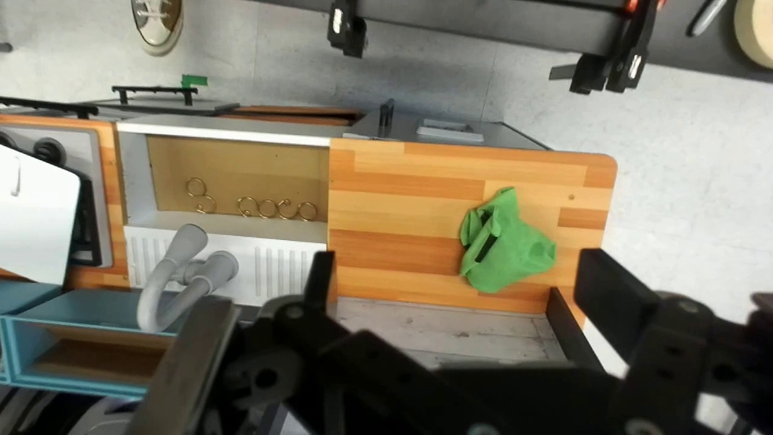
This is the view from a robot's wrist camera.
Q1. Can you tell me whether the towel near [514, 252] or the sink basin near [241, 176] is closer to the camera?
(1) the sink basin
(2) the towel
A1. 2

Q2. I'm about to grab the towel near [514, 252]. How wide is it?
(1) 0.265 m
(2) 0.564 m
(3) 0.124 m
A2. 3

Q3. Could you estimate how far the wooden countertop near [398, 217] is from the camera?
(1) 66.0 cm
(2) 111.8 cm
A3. 1

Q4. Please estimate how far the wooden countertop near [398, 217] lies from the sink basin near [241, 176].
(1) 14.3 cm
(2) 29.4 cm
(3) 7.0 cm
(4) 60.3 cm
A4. 2

